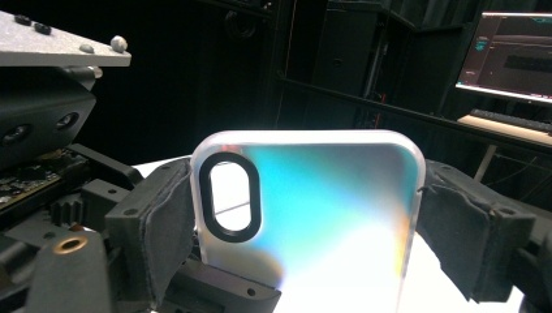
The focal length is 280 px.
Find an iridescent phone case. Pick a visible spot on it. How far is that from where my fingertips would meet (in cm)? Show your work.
Where the fingertips would meet: at (297, 173), depth ≈ 11.2 cm
Iridescent phone case: at (320, 244), depth ≈ 8.6 cm
Forward = object depth - fingertip depth = 8.6 - 11.2 = -2.6 cm
Right of the fingertips ≈ 0.5 cm
Down from the fingertips ≈ 2.0 cm
Straight-line distance = sqrt(forward^2 + right^2 + down^2) = sqrt((-2.6)^2 + 0.5^2 + 2.0^2) = 3.3 cm
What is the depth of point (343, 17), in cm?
149.1
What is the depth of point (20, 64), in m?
0.09
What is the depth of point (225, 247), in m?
0.09
